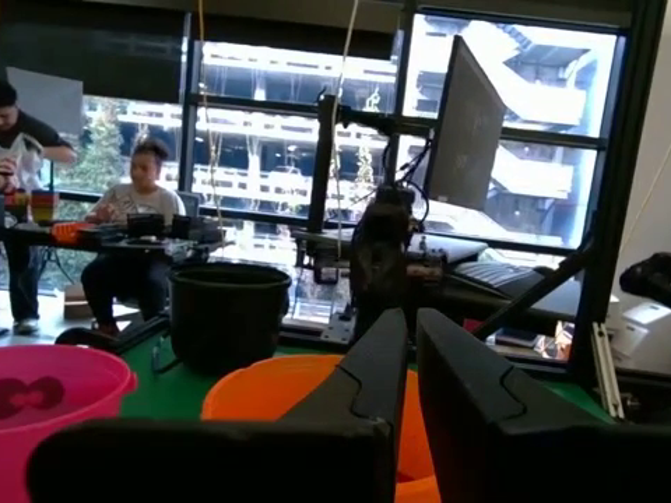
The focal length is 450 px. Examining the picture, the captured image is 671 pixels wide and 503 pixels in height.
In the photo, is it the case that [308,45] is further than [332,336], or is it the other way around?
[308,45]

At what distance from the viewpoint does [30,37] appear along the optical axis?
3.40 meters

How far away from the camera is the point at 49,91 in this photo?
313.5 cm

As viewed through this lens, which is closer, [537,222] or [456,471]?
[456,471]

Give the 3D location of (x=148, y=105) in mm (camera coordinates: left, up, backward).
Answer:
(1389, 1088, -3436)

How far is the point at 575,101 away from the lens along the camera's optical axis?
3.28m

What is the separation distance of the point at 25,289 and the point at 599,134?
4181 millimetres

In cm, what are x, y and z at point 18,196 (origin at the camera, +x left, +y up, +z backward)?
(161.4, 28.1, -236.6)

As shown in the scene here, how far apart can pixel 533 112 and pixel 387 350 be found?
3.70 metres

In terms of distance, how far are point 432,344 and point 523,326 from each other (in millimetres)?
1006

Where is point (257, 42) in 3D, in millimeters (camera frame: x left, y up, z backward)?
(566, 1532, -3353)

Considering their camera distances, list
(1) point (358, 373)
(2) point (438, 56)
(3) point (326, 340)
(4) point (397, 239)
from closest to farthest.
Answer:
(1) point (358, 373)
(4) point (397, 239)
(3) point (326, 340)
(2) point (438, 56)

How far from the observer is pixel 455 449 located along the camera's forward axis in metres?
0.07

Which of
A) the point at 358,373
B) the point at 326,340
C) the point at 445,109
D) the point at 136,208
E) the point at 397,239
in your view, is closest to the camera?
the point at 358,373

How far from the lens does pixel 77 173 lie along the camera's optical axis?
3.54 m

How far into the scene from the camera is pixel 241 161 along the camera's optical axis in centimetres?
348.3

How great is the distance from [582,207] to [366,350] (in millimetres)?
3833

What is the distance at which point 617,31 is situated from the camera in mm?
3189

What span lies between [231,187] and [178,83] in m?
0.85

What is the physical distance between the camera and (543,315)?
3.211 feet

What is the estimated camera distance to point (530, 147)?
3.35 m

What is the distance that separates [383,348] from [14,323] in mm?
3686

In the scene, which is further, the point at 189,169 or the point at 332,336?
the point at 189,169
